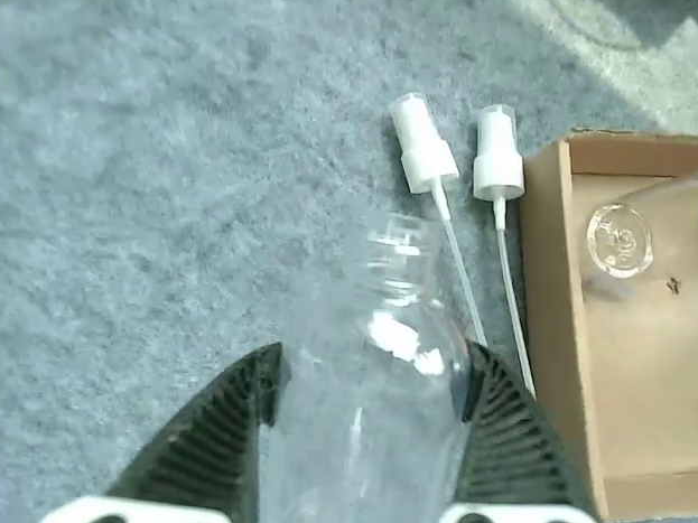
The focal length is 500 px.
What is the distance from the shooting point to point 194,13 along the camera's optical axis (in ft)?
0.760

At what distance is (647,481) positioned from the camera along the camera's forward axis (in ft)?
0.744

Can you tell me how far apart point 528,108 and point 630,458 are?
176 millimetres

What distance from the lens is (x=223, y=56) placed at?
9.12 inches

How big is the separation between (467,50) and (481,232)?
0.300 ft

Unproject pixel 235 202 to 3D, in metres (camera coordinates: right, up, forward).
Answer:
(-0.050, 0.026, 0.225)

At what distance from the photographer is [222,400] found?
4.03 inches

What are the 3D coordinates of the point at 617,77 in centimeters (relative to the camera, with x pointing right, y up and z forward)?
(14.1, 9.6, 26.2)

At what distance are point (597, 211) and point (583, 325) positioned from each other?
78 mm

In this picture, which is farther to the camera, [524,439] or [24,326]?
[24,326]

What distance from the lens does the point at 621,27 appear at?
26.6cm

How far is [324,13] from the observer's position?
24.1 centimetres

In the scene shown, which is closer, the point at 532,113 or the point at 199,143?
the point at 199,143

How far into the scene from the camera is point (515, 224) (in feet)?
0.793

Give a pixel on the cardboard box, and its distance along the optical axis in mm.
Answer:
[556, 333], 209 mm

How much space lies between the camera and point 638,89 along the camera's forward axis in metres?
0.263

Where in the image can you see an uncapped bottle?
[378,299]

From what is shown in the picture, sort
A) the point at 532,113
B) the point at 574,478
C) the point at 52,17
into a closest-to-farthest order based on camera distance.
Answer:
the point at 574,478 → the point at 52,17 → the point at 532,113

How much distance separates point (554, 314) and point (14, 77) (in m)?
0.249
